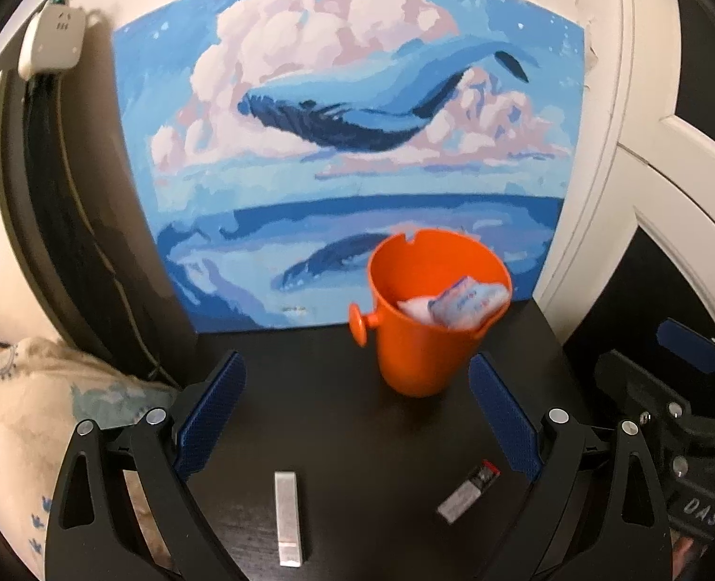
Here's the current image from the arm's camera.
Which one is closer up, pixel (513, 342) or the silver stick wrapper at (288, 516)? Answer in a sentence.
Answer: Weighing pixel (513, 342) against the silver stick wrapper at (288, 516) for camera distance, the nearer is the silver stick wrapper at (288, 516).
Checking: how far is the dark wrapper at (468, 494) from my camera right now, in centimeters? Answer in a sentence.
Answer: The camera sees the dark wrapper at (468, 494) at a depth of 20.2 cm.
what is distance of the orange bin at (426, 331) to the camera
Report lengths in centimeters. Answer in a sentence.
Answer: The orange bin at (426, 331) lies at roughly 19.5 cm from the camera.
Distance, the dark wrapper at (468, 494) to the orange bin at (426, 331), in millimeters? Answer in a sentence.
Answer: The dark wrapper at (468, 494) and the orange bin at (426, 331) sit about 166 mm from each other.
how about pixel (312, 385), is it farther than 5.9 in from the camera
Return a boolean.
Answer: true
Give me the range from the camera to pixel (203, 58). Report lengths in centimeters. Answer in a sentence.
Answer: The z-distance from the camera to pixel (203, 58) is 16.0 cm.
